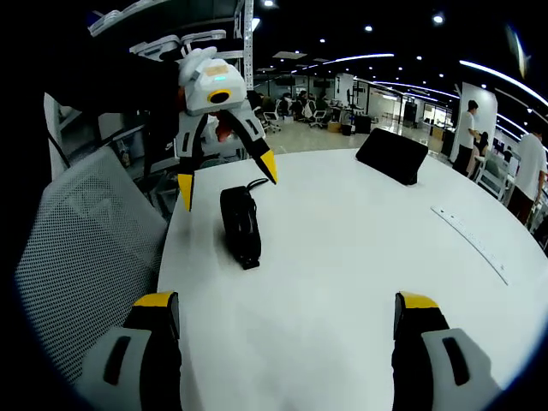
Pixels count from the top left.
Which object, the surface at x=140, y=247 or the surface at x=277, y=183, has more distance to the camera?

surface at x=277, y=183

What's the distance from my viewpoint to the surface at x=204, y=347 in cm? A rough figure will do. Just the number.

14

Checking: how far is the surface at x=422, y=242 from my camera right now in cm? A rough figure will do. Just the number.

26

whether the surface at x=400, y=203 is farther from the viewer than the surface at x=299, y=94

No.

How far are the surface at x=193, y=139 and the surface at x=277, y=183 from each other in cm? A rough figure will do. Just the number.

26

